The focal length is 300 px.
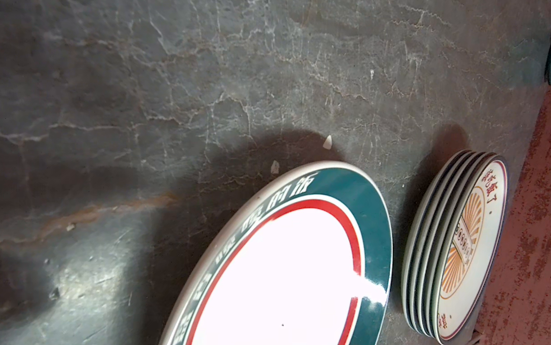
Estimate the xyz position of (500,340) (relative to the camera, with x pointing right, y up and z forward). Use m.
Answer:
(0.438, -0.317, 0.691)

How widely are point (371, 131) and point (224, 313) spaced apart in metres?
0.161

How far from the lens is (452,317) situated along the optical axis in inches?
14.28

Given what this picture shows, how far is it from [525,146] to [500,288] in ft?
0.889

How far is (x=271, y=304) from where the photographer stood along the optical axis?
0.595 ft

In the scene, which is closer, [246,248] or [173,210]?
[173,210]

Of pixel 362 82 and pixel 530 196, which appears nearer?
pixel 362 82

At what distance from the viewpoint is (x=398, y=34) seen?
0.246 m

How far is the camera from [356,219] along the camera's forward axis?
214 millimetres

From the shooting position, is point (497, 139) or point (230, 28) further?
point (497, 139)

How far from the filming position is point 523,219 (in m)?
0.701

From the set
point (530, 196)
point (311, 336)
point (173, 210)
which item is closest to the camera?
point (173, 210)

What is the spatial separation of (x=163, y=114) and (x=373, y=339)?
23.3cm

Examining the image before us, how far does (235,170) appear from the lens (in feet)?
0.499

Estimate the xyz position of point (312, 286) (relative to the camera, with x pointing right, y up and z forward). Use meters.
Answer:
(0.023, -0.071, 0.207)

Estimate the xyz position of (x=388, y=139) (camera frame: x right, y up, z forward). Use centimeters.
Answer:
(8.4, 2.3, 26.3)

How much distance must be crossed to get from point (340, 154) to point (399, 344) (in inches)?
10.44

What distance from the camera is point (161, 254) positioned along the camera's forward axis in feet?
0.417

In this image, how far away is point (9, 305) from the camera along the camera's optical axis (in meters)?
0.086

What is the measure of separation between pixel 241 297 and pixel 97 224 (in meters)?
0.086

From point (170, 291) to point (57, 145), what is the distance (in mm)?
78

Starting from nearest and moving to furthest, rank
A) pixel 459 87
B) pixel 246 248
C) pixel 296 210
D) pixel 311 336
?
pixel 246 248 → pixel 296 210 → pixel 311 336 → pixel 459 87

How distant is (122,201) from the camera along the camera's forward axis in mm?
111
